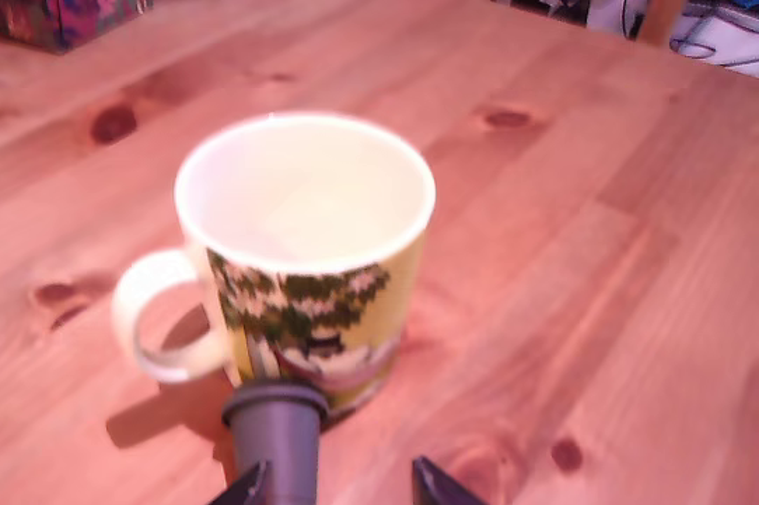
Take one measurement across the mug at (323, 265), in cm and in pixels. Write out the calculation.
Real size: about 7.3 cm
Opposite edges: (184, 231), (411, 288)
Size in the image = sqrt((411 - 184)^2 + (288 - 231)^2) = 234 px
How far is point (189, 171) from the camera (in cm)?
20.6
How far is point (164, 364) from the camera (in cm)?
21.3
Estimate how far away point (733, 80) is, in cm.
41.6
